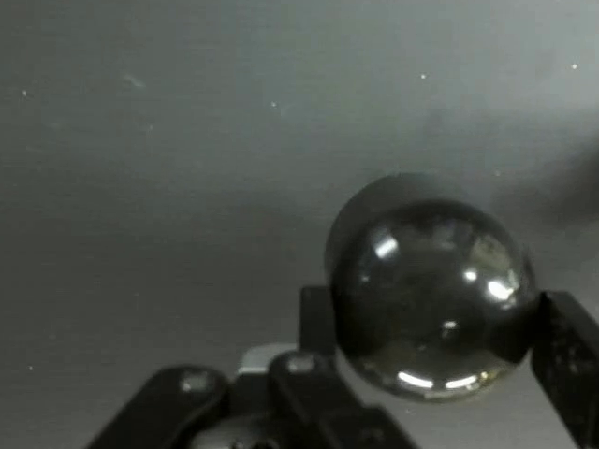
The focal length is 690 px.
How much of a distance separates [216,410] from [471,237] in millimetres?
74

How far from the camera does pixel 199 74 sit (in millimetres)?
315

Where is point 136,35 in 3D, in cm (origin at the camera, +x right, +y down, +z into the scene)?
(-7.2, -8.4, 31.1)

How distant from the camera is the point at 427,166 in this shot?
0.321m

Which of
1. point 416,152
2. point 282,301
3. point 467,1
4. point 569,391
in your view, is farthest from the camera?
point 282,301

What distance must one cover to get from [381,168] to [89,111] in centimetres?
13.8

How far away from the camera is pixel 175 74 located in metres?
0.315

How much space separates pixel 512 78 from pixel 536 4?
3.2cm

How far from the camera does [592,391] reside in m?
0.130

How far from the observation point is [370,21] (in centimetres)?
30.2

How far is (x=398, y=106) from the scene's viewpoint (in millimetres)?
313

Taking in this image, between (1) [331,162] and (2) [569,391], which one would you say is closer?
(2) [569,391]

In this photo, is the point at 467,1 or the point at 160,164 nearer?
the point at 467,1

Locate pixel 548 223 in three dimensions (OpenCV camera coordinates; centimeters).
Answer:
(11.9, -0.1, 32.5)

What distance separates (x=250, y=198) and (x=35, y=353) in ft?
0.484

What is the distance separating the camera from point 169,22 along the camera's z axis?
0.308 m

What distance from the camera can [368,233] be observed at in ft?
0.529

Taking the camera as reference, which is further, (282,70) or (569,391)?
(282,70)

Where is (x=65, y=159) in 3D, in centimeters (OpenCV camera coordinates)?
(-11.2, -3.1, 33.2)

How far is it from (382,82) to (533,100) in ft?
0.224

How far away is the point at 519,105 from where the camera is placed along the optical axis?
1.012 feet

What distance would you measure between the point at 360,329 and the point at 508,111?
7.42 inches

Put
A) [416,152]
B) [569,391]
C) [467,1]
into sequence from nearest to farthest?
[569,391]
[467,1]
[416,152]
